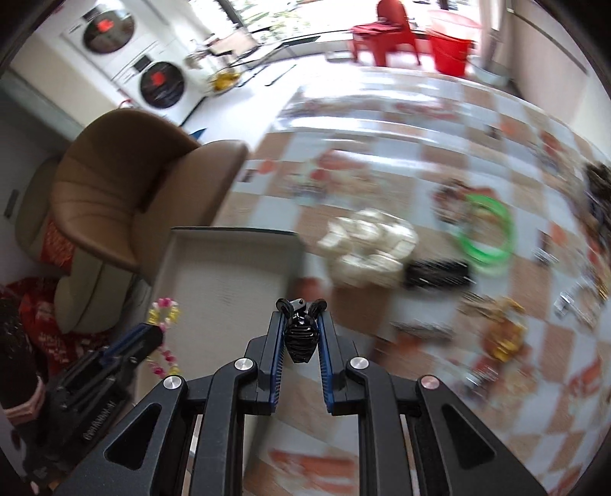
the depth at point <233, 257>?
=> I'd say 29.3cm.
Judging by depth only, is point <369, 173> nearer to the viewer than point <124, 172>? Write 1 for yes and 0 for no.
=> 1
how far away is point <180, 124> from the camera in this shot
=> Estimated at 171.9cm.
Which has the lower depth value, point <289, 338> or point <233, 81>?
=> Point <289, 338> is nearer.
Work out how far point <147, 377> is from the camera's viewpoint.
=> The depth is 23.9cm.
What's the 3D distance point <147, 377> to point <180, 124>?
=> About 224.5cm apart.
